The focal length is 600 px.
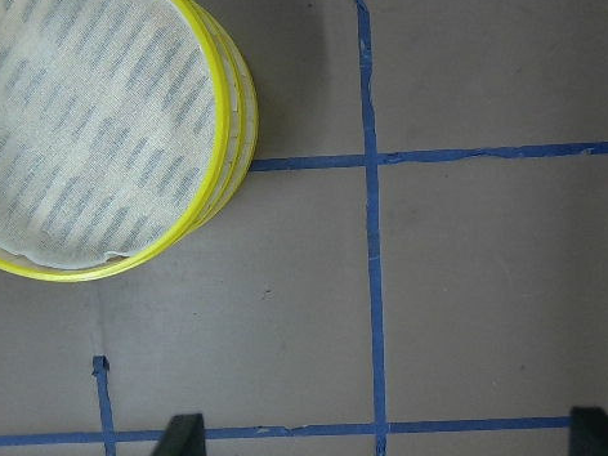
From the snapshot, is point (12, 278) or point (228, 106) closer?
point (228, 106)

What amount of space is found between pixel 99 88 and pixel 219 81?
0.315ft

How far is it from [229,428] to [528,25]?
427mm

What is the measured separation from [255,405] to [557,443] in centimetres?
26.7

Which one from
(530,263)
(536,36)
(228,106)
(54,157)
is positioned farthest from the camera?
(530,263)

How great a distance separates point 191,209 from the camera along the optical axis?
0.38 m

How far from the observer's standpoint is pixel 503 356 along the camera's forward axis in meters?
0.51

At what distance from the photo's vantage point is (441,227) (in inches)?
19.61

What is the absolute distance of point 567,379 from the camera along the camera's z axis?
510 mm

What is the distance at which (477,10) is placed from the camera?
0.47 meters

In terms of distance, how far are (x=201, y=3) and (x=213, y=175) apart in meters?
0.18

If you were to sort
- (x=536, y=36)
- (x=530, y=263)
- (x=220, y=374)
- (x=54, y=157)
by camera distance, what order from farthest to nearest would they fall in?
(x=220, y=374) > (x=530, y=263) > (x=536, y=36) > (x=54, y=157)

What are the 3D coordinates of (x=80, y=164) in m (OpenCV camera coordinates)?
(-0.155, -0.044, 0.424)

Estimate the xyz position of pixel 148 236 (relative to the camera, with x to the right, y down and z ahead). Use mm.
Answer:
(-108, 6, 428)

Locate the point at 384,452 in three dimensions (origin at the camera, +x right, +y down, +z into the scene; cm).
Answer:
(7.2, 20.0, 53.6)

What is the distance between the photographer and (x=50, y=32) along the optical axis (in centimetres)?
40.8

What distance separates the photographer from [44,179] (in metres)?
0.43

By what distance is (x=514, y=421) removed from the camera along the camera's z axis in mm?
521

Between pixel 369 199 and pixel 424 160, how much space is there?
0.184 ft

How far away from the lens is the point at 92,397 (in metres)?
0.55

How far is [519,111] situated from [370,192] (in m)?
0.14

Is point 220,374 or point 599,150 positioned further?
point 220,374
